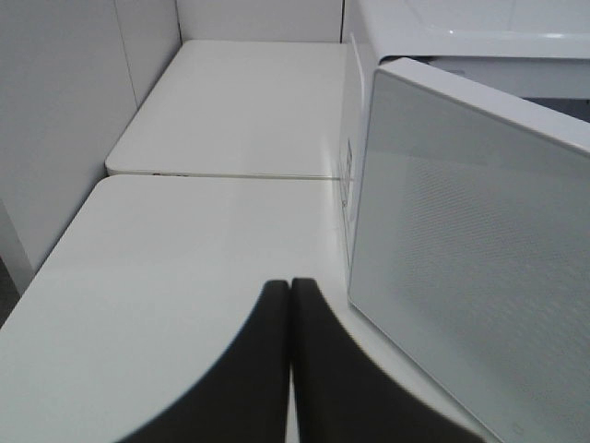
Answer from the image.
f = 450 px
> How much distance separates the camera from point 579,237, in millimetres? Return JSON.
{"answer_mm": 244}
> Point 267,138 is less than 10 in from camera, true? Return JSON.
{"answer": false}
